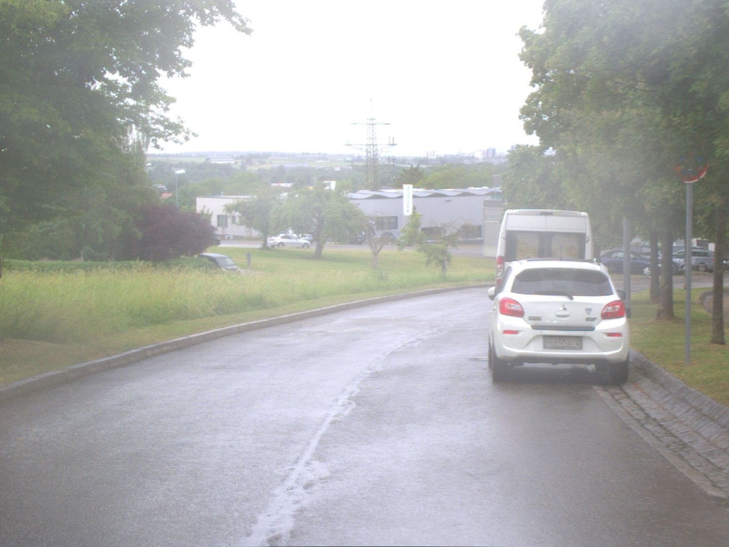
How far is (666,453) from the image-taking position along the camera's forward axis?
1232 centimetres

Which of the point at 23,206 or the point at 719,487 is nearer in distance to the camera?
the point at 719,487

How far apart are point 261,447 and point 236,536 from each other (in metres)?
3.64

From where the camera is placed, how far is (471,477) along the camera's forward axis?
10.9 m

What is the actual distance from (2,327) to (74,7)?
5.66 meters

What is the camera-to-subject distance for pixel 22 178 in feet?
61.6

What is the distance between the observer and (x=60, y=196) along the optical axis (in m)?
20.3

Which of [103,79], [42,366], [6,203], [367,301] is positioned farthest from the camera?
[367,301]

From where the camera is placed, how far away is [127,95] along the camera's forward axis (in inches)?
931

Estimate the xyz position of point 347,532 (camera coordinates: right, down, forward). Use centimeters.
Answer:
(-9, 143, 872)

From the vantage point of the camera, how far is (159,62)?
2102 centimetres

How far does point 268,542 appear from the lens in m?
8.67

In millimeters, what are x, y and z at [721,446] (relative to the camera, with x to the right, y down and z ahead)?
(2945, 1416, 12891)

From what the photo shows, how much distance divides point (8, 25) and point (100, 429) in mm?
5789

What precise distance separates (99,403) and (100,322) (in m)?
8.93

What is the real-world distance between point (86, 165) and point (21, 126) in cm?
209

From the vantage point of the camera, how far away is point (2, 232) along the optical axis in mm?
20166

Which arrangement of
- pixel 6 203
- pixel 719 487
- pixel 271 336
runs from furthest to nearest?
pixel 271 336, pixel 6 203, pixel 719 487

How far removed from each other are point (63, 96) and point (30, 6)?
118 inches

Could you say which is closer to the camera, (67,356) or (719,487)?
(719,487)

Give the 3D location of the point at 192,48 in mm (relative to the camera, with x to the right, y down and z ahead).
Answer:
(-2149, -2797, 19525)

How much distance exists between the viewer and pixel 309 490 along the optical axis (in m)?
10.1

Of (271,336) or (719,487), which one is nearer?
(719,487)
